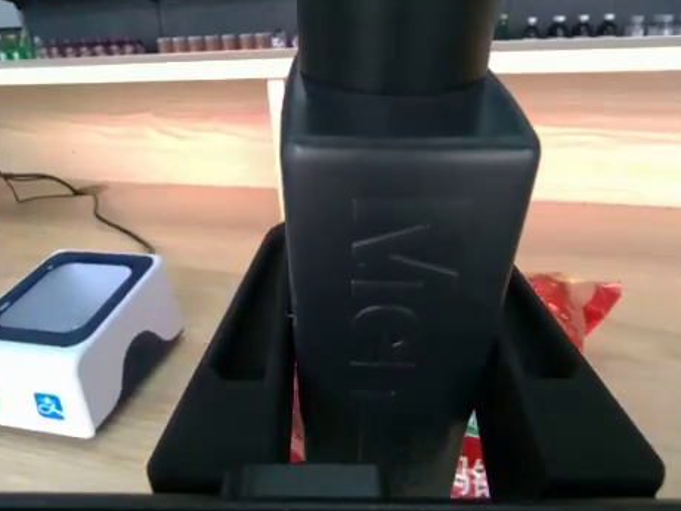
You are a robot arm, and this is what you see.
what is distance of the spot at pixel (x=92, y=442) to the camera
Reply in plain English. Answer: The camera depth at the spot at pixel (x=92, y=442) is 28 cm.
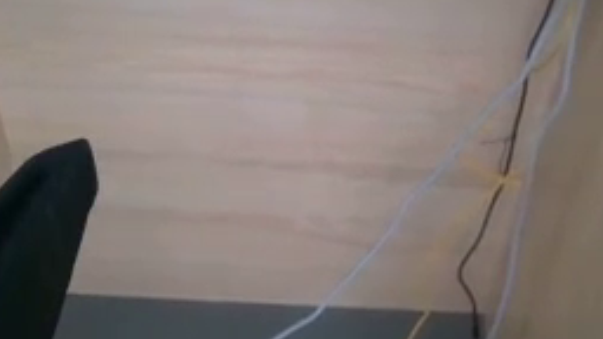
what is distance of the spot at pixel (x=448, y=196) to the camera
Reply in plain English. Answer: The camera depth at the spot at pixel (x=448, y=196) is 111 cm.
